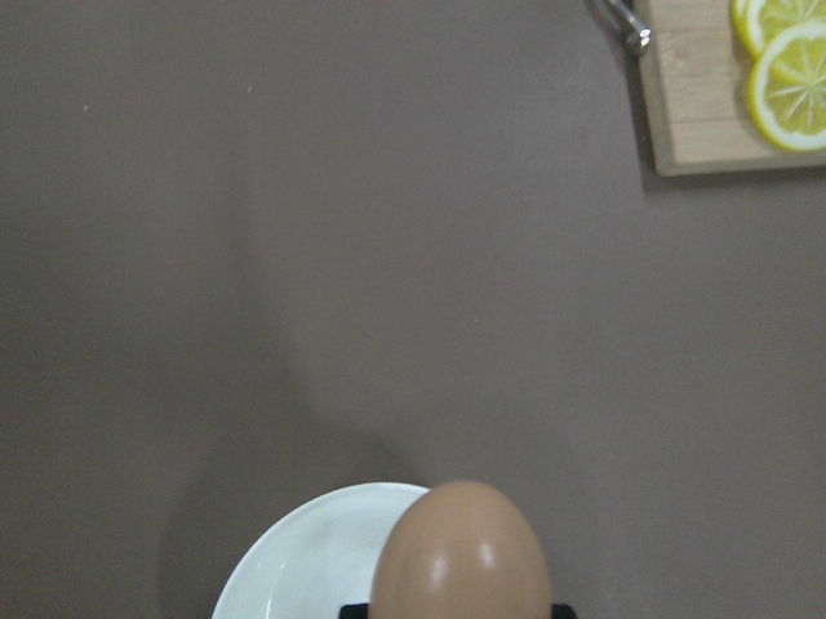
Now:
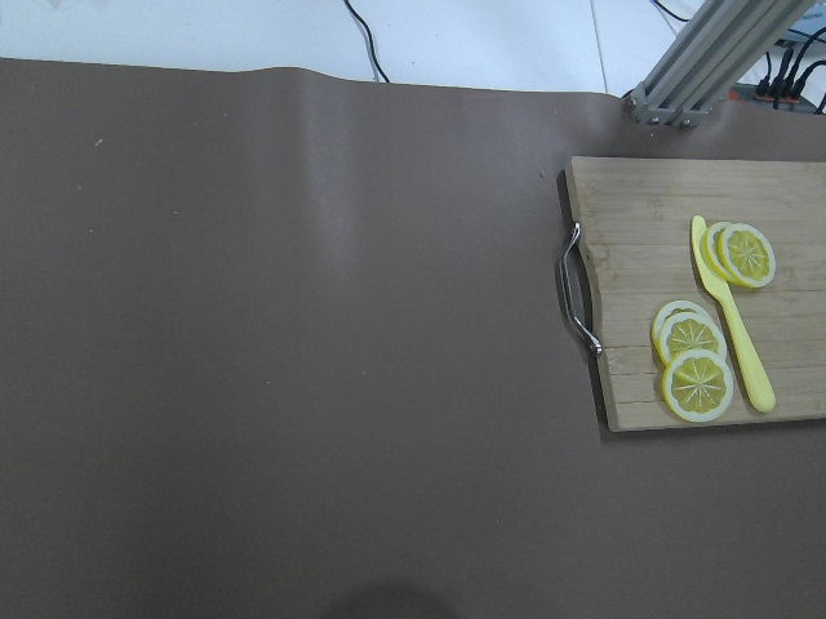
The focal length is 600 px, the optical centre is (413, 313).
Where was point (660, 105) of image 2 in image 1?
out of view
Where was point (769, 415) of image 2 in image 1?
out of view
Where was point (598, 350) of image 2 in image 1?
[642, 42]
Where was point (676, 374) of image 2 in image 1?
[774, 69]
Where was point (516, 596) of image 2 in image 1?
[509, 427]
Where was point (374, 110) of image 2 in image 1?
out of view
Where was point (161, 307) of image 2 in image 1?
out of view
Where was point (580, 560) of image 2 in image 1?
[609, 371]
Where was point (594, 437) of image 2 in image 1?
[632, 188]
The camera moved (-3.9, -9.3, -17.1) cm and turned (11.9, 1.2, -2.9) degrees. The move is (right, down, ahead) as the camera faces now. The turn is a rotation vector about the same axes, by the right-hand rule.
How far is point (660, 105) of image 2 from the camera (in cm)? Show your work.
Same point in image 1: out of view, so can't triangulate
Depth by eye ~ 54.8 cm
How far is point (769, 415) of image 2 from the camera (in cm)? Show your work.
Same point in image 1: out of view, so can't triangulate
Depth by eye ~ 48.4 cm
